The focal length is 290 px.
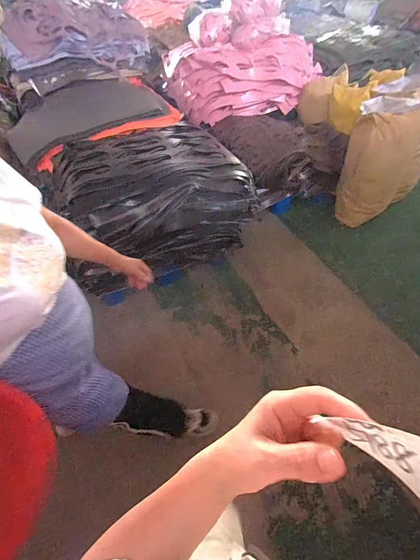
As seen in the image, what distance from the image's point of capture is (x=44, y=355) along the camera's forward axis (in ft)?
1.864

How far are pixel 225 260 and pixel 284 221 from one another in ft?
2.196

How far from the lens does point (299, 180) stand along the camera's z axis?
1.963 meters

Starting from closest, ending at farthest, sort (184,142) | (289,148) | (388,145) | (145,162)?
(145,162) → (184,142) → (388,145) → (289,148)

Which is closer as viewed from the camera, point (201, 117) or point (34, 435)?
point (34, 435)

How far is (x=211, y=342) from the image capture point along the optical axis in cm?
161.8

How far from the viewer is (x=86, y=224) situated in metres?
1.318

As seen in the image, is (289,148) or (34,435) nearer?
(34,435)

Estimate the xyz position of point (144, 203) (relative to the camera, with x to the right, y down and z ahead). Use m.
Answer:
(-0.316, -0.362, 1.399)

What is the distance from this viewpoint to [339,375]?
59.00 inches

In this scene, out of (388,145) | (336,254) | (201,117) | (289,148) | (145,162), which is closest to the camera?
(145,162)

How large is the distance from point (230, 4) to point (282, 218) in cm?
150.7

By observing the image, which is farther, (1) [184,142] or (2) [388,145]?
(2) [388,145]

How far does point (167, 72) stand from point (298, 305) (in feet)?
6.757

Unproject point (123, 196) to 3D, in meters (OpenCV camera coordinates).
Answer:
(-0.399, -0.382, 1.338)

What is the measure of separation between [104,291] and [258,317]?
0.882 m

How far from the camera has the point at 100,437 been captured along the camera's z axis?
770mm

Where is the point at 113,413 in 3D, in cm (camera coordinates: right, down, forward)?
(-27.7, 38.4, 81.7)

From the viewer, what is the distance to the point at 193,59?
2.108 m

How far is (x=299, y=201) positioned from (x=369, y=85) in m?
0.822

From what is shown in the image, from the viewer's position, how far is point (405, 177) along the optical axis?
1.905m

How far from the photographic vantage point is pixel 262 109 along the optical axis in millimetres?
2351

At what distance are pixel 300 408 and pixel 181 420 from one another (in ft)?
3.507
